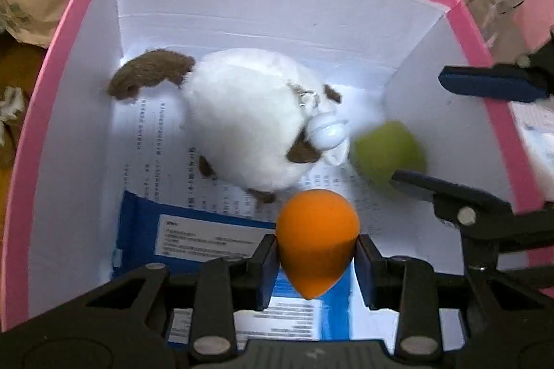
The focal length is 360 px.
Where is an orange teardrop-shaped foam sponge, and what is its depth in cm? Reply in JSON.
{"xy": [317, 224], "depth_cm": 14.9}
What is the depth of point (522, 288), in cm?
7.9
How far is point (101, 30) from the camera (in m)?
0.146
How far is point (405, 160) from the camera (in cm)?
21.6
